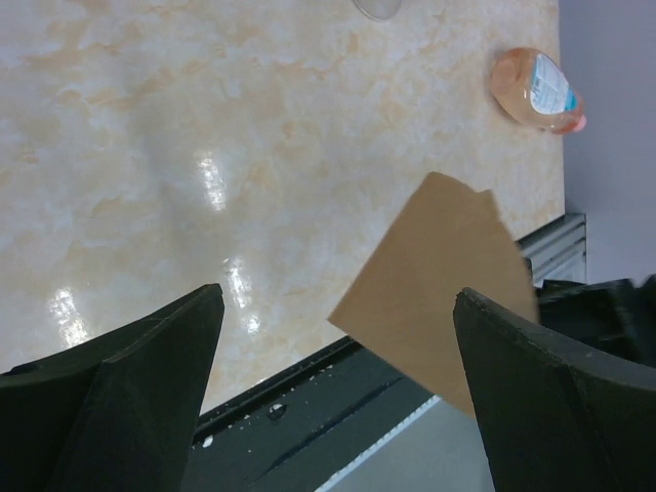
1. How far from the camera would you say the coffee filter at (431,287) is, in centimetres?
21.0 centimetres.
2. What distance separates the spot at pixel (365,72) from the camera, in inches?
The spot at pixel (365,72) sits about 15.3 inches away.
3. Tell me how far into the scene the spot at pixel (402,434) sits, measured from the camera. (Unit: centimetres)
Depth: 46.8 centimetres.
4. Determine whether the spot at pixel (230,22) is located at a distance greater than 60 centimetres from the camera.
No
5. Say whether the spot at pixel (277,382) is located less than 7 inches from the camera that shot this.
No
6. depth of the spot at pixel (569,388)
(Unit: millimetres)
It's 74 millimetres away.
